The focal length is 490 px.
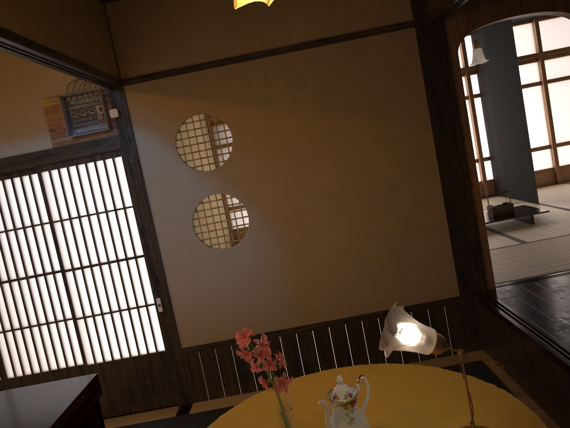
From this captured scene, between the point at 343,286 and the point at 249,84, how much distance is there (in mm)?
1650

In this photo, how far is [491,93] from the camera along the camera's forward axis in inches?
288

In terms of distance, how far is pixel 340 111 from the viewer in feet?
11.8

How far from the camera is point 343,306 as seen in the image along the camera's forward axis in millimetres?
3722

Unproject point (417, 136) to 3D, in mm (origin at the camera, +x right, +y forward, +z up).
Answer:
(964, 3599, 462)

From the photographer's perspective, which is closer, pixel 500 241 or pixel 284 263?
pixel 284 263

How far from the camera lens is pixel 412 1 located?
138 inches

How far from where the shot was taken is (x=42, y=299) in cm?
379

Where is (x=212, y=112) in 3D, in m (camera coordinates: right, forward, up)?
(-0.53, 3.59, 0.63)

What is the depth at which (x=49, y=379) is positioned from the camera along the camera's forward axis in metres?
3.84

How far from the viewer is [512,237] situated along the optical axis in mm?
5109

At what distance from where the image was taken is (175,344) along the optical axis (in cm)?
375

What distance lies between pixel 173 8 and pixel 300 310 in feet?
7.85

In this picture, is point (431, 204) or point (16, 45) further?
point (431, 204)

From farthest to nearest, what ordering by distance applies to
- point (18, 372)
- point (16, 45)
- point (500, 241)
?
1. point (18, 372)
2. point (500, 241)
3. point (16, 45)

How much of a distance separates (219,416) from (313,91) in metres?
2.42

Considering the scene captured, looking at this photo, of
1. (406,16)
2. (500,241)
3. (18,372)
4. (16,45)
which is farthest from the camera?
(18,372)

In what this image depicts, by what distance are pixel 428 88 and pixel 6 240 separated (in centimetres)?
489

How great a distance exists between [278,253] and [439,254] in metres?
1.20

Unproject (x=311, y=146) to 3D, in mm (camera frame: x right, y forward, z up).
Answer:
(194, 3613, 387)

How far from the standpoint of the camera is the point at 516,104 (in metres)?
6.59

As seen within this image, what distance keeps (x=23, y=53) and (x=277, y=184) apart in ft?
6.09

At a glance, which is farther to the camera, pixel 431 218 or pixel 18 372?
pixel 18 372
